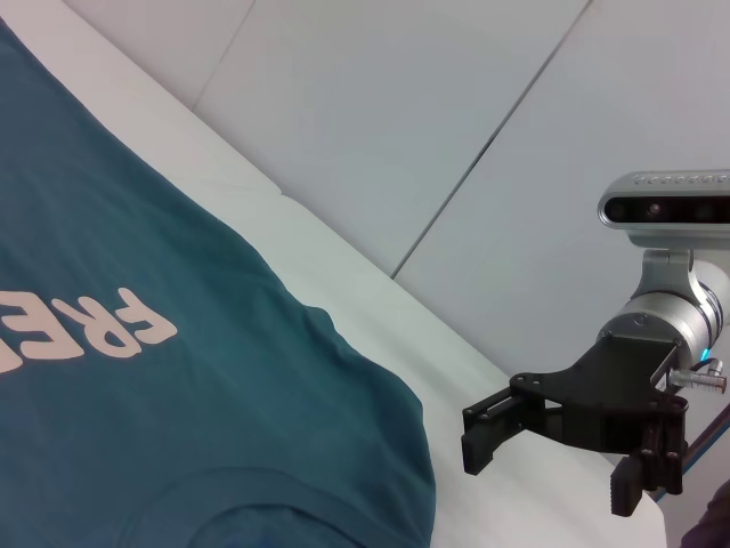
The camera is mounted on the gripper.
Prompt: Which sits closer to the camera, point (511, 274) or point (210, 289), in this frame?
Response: Point (210, 289).

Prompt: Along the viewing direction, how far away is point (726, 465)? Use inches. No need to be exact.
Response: About 31 in.

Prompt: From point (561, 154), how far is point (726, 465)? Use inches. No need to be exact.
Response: About 16 in.

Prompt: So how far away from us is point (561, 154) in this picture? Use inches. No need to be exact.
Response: About 32 in.

